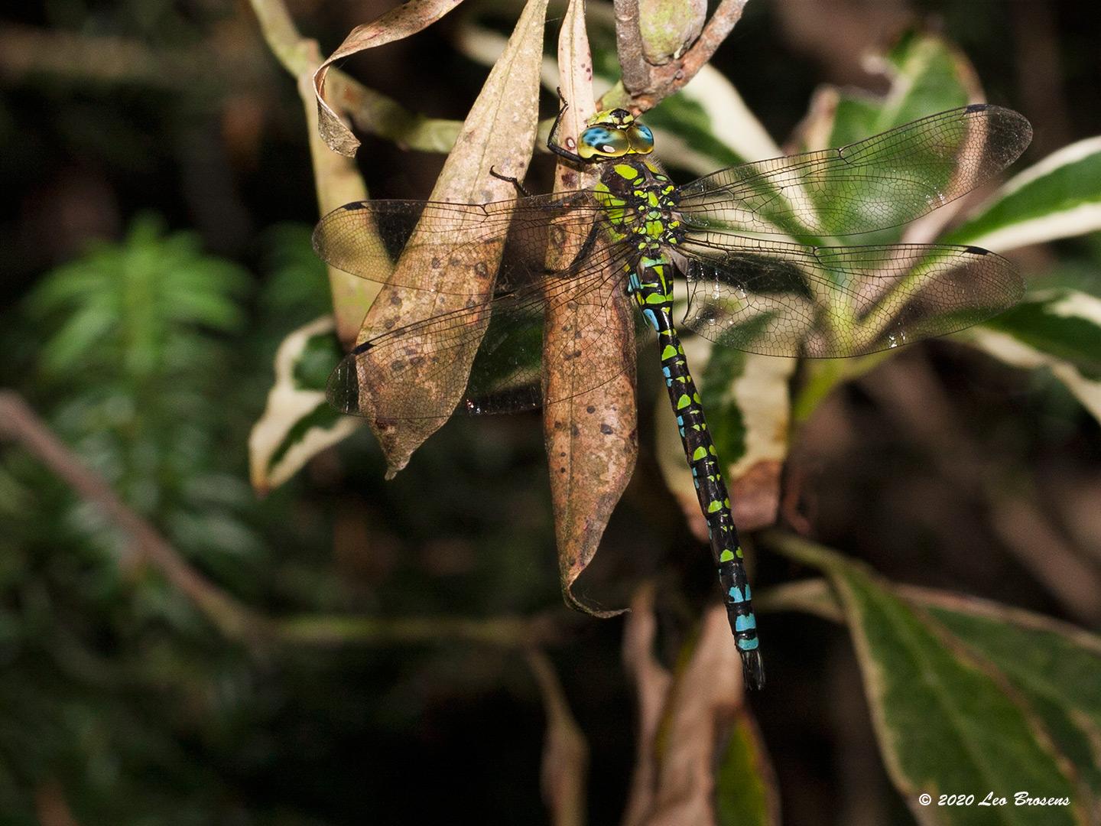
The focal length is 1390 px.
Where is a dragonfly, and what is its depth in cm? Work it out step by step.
Pixel: (666, 247)
Opposite edges: (336, 368), (1002, 258)
Size in pixels = √((1002 - 336)² + (368 - 258)²) = 675 px
Physical size ≈ 8.3 cm
Depth = focal length × physical size / size in pixels = 1390 × 8.3 / 675 = 17.1 cm
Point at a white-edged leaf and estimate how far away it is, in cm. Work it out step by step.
Pixel: (297, 407)
Opposite edges: (269, 490), (326, 317)
Size in pixels = √((326 - 269)² + (490 - 317)²) = 182 px
Physical size ≈ 2.2 cm
Depth = focal length × physical size / size in pixels = 1390 × 2.2 / 182 = 16.8 cm
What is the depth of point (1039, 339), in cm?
17.6
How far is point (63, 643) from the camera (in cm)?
21.2
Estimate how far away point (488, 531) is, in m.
0.25
